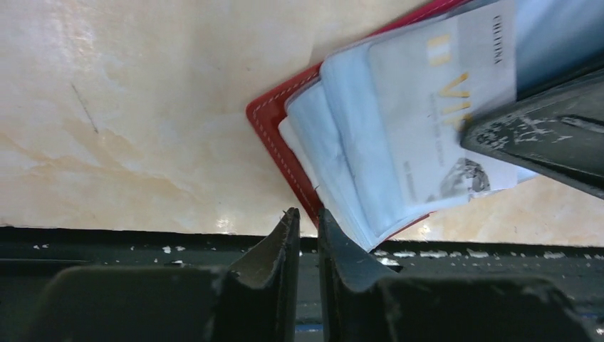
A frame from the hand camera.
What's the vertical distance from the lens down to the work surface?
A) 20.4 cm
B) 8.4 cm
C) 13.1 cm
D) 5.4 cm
C
